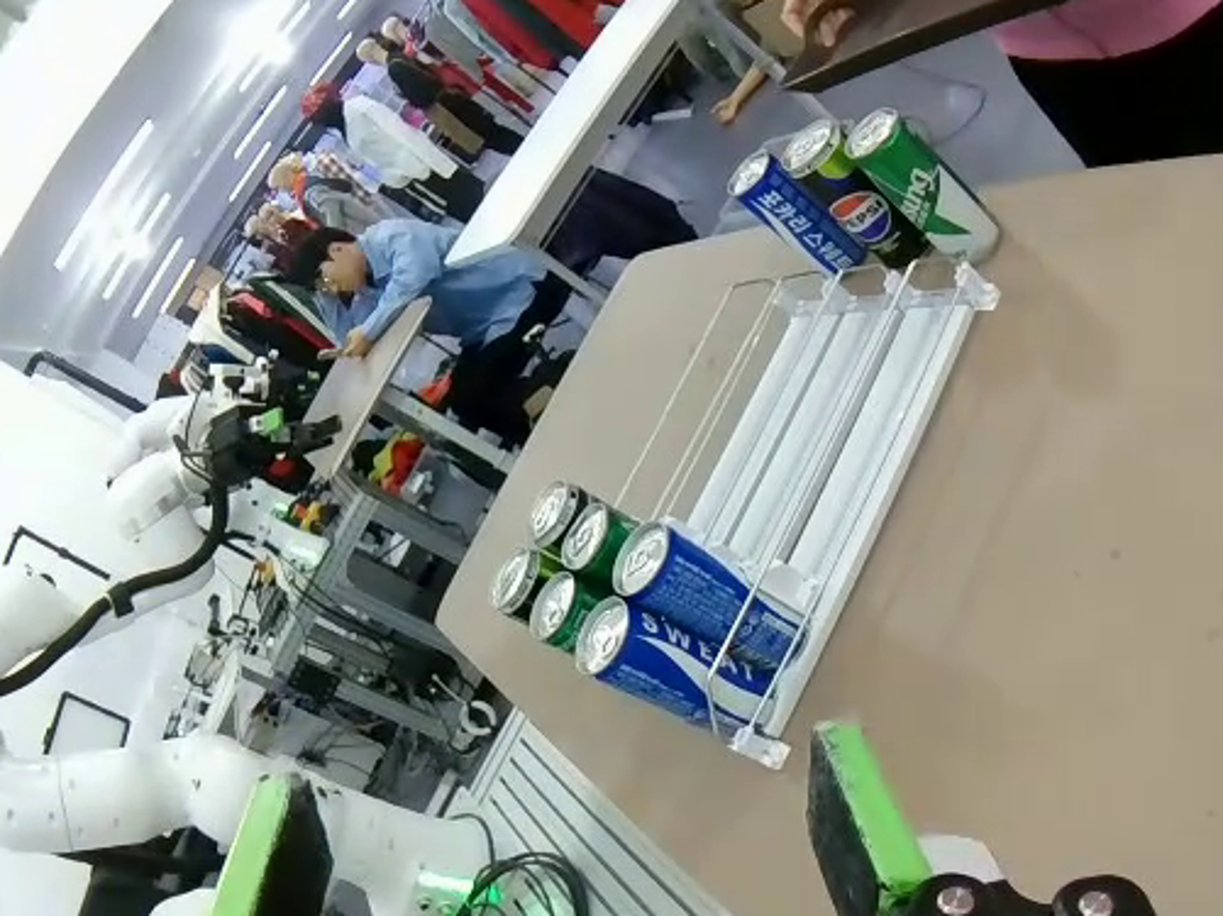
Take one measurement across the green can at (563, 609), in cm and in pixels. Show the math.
True size ≈ 4.5 cm
Edges: (546, 640), (578, 583)
Size in pixels = √((578 - 546)² + (640 - 583)²) = 65 px
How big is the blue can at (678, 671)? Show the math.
True size ≈ 12.9 cm
Edges: (581, 626), (758, 708)
Size in pixels = √((758 - 581)² + (708 - 626)²) = 195 px
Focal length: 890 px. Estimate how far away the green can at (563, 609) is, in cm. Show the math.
Depth = focal length · true size / size in pixels = 890 · 4.5 / 65 = 61.6 cm
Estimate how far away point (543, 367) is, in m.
2.70
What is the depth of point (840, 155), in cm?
62.5
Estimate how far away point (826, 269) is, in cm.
77.9
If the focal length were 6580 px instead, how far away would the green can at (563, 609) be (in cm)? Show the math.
Depth = focal length · true size / size in pixels = 6580 · 4.5 / 65 = 455.5 cm
